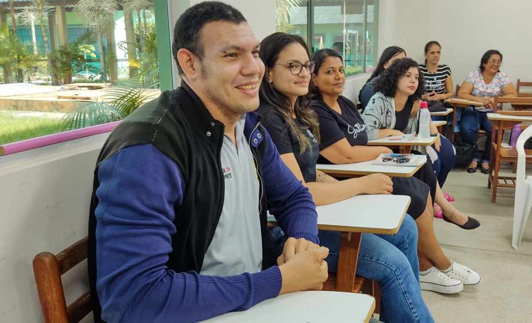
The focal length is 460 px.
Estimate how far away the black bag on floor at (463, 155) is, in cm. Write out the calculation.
Edge pixels: (464, 143), (464, 168)
Real size ≈ 26.8 cm
Size in the image = 168 − 143 = 25 px
Distance from the camera = focal length × real size ÷ size in the image = 460 × 26.8 ÷ 25 = 493.1 cm
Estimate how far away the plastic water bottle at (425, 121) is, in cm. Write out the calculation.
Edge pixels: (425, 101), (424, 138)
Real size ≈ 25.3 cm
Size in the image = √((425 − 424)² + (138 − 101)²) = 37 px
Distance from the camera = focal length × real size ÷ size in the image = 460 × 25.3 ÷ 37 = 314.5 cm
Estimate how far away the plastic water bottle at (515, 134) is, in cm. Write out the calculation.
Edge pixels: (519, 124), (510, 145)
Real size ≈ 16.5 cm
Size in the image = √((519 − 510)² + (145 − 124)²) = 23 px
Distance from the camera = focal length × real size ÷ size in the image = 460 × 16.5 ÷ 23 = 330.0 cm
